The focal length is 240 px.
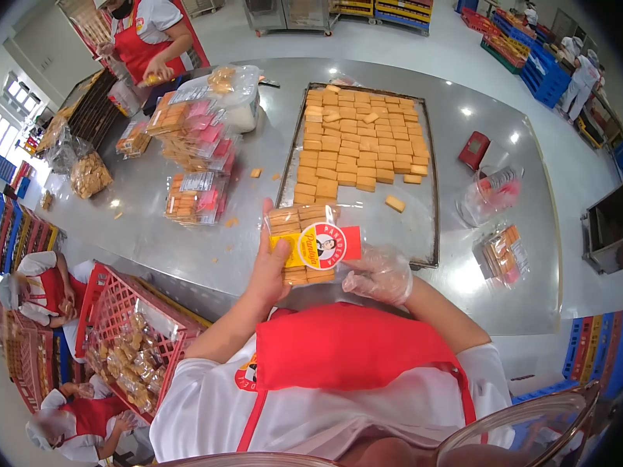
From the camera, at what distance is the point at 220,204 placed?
490 mm

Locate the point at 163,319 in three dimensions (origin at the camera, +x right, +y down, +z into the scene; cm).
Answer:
(-66.1, 39.1, 87.7)

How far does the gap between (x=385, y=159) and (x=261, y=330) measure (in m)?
0.40

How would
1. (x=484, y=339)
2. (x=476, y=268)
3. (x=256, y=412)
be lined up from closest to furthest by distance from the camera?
(x=256, y=412), (x=484, y=339), (x=476, y=268)

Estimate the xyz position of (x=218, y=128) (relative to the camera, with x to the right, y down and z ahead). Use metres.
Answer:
(-0.172, -0.200, 0.395)

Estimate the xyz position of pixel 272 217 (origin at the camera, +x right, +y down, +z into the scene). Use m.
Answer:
(-0.050, -0.022, 0.309)

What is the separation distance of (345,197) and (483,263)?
0.35 metres

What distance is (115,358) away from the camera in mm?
720

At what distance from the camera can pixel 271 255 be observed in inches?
11.81

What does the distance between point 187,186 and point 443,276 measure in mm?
575

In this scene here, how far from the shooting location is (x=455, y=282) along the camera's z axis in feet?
1.41

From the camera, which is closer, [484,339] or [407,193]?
[484,339]

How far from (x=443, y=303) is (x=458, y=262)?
0.18m

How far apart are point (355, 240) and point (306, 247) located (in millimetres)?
65

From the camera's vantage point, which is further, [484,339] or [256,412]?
[484,339]

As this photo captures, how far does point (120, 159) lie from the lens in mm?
620

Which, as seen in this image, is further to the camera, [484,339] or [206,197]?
[206,197]

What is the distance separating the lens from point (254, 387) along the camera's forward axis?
0.653 ft

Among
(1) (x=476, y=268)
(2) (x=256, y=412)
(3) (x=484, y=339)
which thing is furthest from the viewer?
(1) (x=476, y=268)

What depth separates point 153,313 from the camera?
34.80 inches

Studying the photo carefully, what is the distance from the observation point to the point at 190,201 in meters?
0.45

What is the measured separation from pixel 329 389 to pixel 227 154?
47.2 cm

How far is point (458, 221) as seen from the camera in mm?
463
